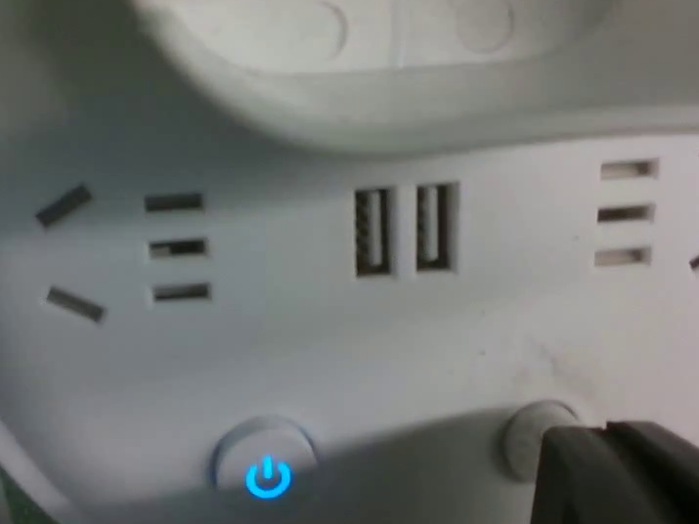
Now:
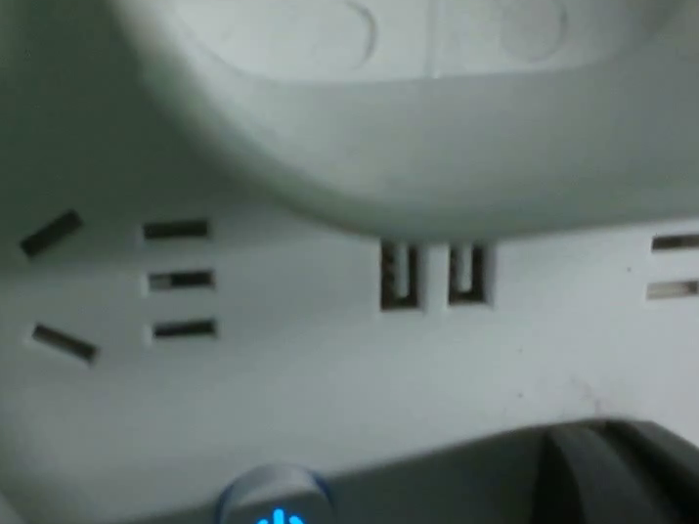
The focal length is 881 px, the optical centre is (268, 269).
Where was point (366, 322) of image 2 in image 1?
[343, 287]
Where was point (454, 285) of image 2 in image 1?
[421, 254]
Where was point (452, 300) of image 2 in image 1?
[420, 267]
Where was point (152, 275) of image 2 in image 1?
[153, 244]
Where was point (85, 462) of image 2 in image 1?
[94, 415]
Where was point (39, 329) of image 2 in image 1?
[53, 293]
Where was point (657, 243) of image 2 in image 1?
[602, 215]
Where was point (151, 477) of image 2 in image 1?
[152, 428]
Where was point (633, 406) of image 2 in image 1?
[589, 366]
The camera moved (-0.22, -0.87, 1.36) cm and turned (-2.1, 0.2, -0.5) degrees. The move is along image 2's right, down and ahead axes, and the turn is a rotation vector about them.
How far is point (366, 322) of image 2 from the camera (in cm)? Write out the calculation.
In image 1: (343, 287)
Lens distortion: small
Corrected for the turn = (343, 287) rotated by (2.1, -0.2, 0.5) degrees = (340, 255)
Disparity in y = 255 - 322 = -67 px
Pixels from centre = 255 - 269 = -14 px
Depth = (focal length * move down - pixels from centre * move ahead) / disparity = (881 * (-0.87) - (-14) * 1.36) / (-67) = (-766.47 - (-19.04)) / (-67) = -747.43 / (-67) = 11.2 cm
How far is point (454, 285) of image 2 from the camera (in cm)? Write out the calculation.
In image 1: (421, 254)
Lens distortion: small
Corrected for the turn = (421, 254) rotated by (2.1, -0.2, 0.5) degrees = (418, 223)
Disparity in y = 223 - 285 = -62 px
Pixels from centre = 223 - 269 = -46 px
Depth = (focal length * move down - pixels from centre * move ahead) / disparity = (881 * (-0.87) - (-46) * 1.36) / (-62) = (-766.47 - (-62.56)) / (-62) = -703.91 / (-62) = 11.4 cm
